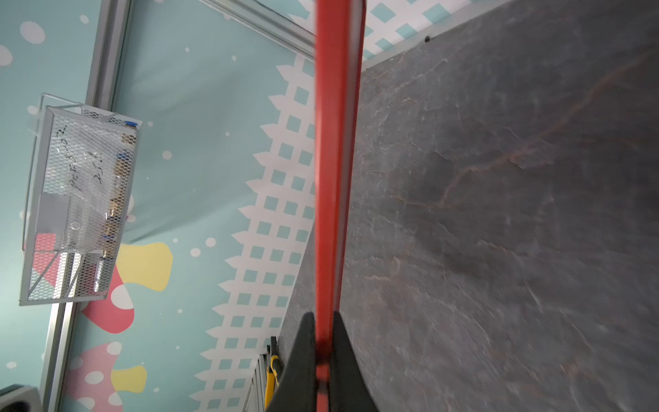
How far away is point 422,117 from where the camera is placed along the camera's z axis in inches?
10.59

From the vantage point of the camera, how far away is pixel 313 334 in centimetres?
8.0

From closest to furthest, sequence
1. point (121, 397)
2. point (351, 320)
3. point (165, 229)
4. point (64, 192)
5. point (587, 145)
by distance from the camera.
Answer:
1. point (587, 145)
2. point (351, 320)
3. point (64, 192)
4. point (165, 229)
5. point (121, 397)

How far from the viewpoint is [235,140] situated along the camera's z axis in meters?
0.494

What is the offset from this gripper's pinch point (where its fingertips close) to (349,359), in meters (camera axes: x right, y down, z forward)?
(0.007, -0.007, -0.027)

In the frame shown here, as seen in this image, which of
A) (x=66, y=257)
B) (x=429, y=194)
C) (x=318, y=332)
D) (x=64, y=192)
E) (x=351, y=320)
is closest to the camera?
(x=318, y=332)

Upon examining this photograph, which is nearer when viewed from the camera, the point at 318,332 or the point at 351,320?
the point at 318,332

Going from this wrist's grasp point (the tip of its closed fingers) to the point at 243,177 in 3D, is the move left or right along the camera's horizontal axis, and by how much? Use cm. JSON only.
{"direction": "left", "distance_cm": 18.1}

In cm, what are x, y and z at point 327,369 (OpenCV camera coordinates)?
(0.1, 5.1, 7.4)

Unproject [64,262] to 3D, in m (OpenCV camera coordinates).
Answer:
(-0.424, 0.094, 0.375)

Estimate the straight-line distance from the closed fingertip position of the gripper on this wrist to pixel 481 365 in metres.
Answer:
0.141

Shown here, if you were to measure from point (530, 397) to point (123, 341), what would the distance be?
70.3 centimetres

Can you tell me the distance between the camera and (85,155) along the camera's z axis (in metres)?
0.330

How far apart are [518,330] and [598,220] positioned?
0.075 meters

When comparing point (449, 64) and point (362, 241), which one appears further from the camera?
point (362, 241)

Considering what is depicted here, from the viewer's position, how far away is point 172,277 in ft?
1.680

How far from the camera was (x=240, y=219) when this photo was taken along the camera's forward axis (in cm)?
53.3

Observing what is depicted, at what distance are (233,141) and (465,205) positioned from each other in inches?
17.67

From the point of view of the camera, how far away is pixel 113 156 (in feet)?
1.078

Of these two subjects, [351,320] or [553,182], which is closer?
[553,182]

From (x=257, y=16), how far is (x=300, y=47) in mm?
92

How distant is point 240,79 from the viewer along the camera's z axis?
472 millimetres

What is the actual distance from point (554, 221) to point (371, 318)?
19.7 centimetres

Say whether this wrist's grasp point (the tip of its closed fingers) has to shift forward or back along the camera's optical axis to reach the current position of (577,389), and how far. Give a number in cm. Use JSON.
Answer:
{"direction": "forward", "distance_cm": 2.6}

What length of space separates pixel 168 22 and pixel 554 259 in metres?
0.601

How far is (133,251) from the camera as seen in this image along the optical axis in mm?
477

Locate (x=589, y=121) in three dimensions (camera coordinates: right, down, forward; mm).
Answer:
(160, -44, 139)
